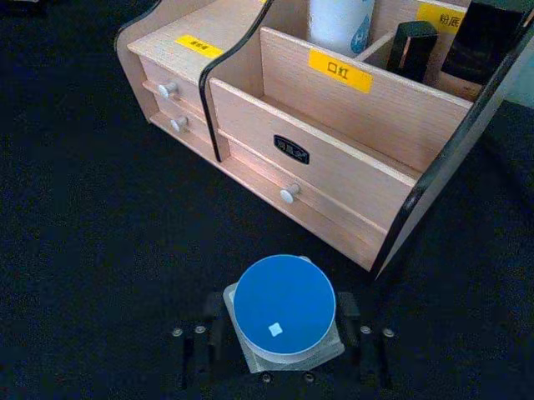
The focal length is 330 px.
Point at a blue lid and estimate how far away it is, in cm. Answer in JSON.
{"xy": [284, 299], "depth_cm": 14.9}
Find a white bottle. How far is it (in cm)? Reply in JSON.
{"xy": [340, 22], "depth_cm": 22.1}
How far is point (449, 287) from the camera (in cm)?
22.5
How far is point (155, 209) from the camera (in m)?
0.28
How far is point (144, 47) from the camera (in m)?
0.28
